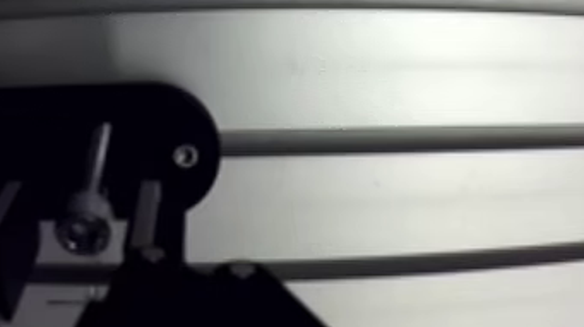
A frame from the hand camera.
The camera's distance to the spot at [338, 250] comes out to 24 cm.
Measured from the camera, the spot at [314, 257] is 24 cm away.
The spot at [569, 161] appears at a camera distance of 24 cm.
